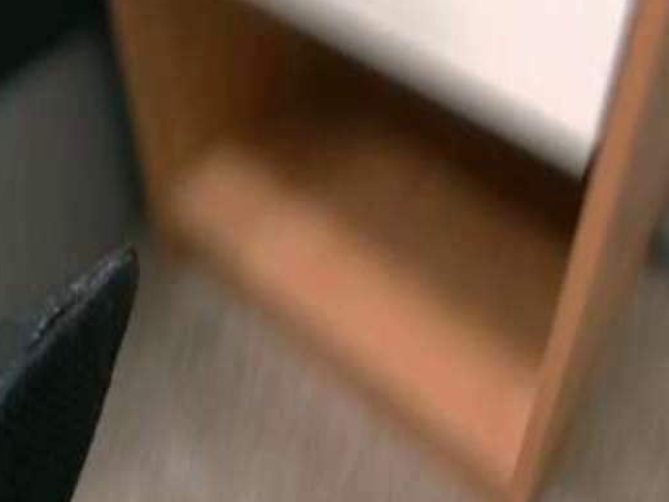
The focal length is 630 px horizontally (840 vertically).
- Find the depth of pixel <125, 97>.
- around 58.7 cm
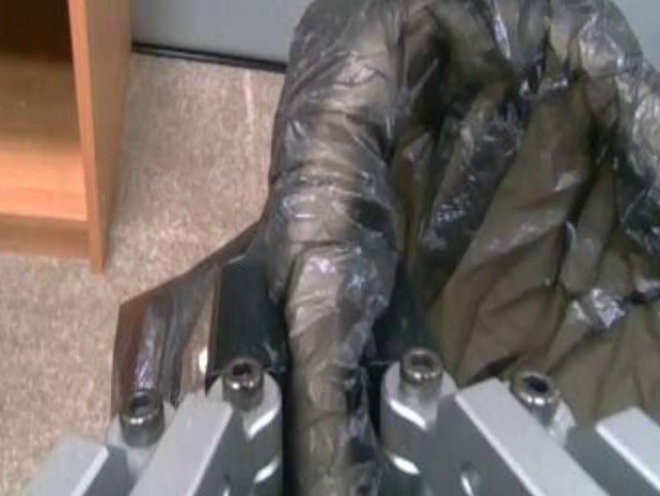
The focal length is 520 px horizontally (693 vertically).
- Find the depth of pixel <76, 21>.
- around 36.1 cm
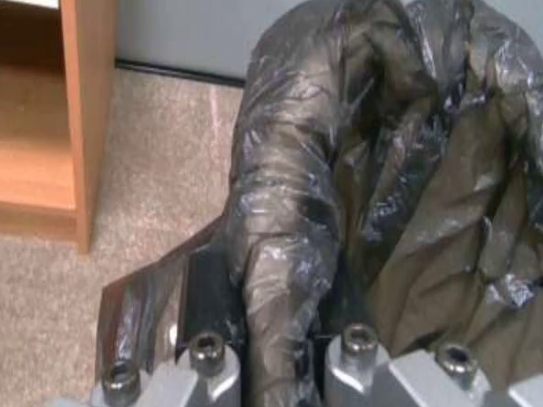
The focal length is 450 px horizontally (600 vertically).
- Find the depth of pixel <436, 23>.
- around 16.9 cm
